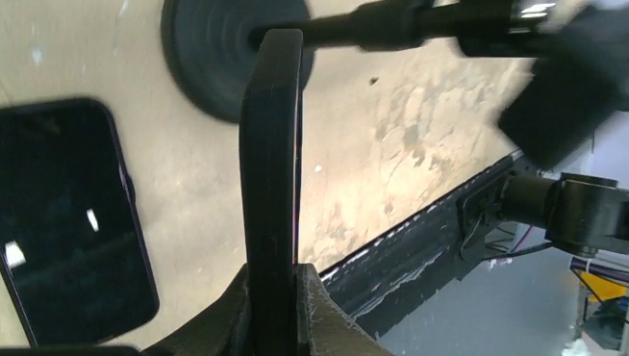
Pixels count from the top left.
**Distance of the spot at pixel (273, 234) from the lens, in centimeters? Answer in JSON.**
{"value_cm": 10.3}

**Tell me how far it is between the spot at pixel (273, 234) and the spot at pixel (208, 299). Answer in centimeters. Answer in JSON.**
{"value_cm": 23.1}

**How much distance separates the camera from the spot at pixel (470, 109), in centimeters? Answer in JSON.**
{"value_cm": 48.1}

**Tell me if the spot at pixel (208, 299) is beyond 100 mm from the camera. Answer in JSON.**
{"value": true}

